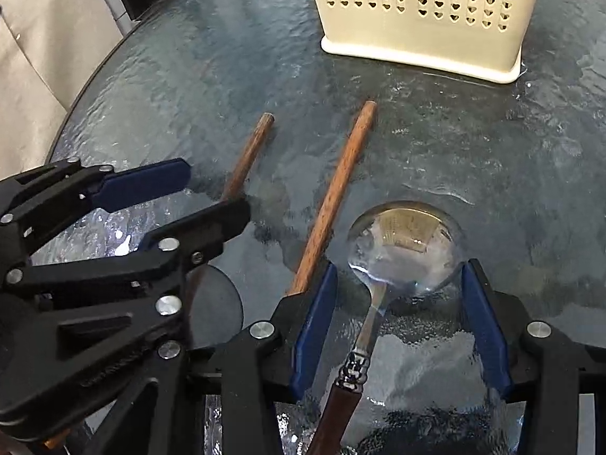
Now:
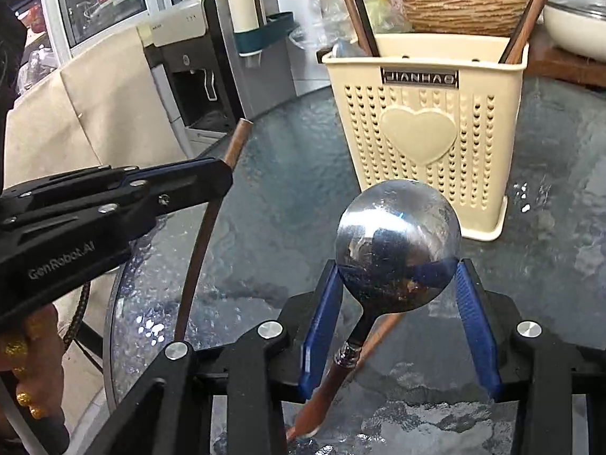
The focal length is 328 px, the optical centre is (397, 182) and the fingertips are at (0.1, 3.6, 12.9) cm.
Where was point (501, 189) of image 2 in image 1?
[528, 6]
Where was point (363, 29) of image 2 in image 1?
out of view
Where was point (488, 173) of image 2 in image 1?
out of view
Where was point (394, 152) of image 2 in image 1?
out of view
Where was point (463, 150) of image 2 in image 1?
out of view
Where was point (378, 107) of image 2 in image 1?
out of view
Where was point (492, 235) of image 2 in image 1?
[508, 76]
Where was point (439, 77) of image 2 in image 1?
out of view
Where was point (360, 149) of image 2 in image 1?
out of view
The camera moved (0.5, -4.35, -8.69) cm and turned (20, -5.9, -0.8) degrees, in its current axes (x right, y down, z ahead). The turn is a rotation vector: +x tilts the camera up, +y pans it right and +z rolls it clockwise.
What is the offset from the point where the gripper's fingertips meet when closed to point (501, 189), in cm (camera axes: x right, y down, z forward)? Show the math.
Match in image 1: (528, 6)
Lens distortion: too large to triangulate
Depth ≈ 24.4 cm
Right of the camera ≈ 8.0 cm
Down from the camera ≈ 0.5 cm
From the fingertips = (right, down, depth) - fingertips = (8.0, 0.5, 24.4) - (0.1, 3.6, 12.9) = (7.9, -3.1, 11.5) cm
Between the fingers? no
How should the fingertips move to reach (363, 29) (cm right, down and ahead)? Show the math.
Match in image 1: out of view, so can't triangulate
Depth ≈ 26.0 cm
Right of the camera ≈ -2.9 cm
Down from the camera ≈ -13.2 cm
From the fingertips = (right, down, depth) - fingertips = (-2.9, -13.2, 26.0) - (0.1, 3.6, 12.9) = (-3.0, -16.8, 13.1) cm
Between the fingers? no
